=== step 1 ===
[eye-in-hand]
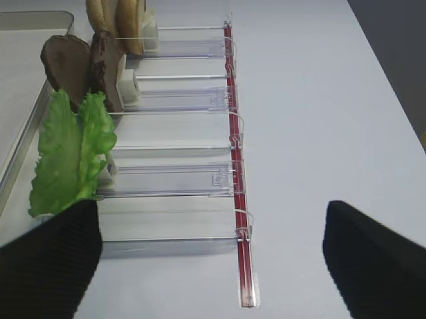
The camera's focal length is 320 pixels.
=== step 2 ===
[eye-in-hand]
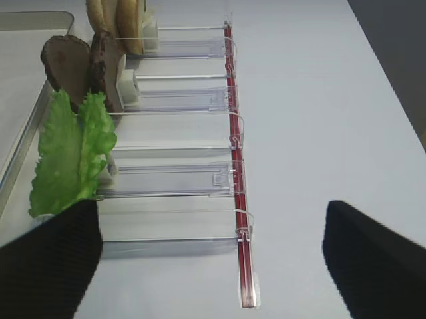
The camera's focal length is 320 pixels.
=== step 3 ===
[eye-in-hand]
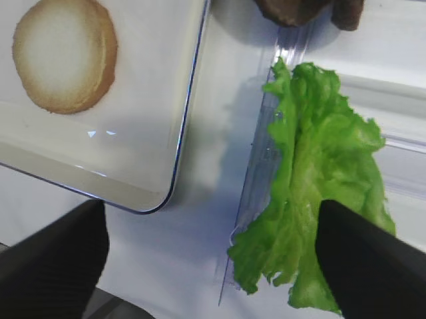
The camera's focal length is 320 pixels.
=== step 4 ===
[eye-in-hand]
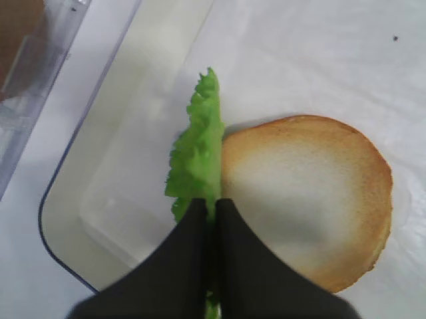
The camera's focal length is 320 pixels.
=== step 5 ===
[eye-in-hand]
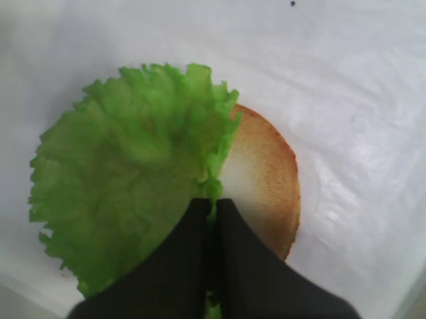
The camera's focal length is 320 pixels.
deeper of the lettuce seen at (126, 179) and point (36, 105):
point (36, 105)
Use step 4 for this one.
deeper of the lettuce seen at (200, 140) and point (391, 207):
point (391, 207)
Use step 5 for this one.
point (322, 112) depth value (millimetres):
146
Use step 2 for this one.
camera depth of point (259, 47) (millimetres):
468
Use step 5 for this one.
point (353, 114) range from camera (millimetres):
145
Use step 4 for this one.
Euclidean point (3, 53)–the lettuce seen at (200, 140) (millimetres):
144
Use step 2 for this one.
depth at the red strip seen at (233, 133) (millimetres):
369
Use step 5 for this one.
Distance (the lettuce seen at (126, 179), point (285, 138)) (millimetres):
73
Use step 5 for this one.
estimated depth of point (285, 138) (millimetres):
150
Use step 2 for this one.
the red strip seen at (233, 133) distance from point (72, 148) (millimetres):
187
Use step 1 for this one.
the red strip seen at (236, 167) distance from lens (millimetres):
340
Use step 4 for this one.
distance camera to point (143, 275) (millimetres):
69
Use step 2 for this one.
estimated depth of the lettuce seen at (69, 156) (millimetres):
224
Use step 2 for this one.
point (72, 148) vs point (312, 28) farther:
point (312, 28)
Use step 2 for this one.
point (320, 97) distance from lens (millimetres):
403
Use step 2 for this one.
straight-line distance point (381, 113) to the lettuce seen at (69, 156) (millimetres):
340
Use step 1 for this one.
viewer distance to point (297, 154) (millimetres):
350
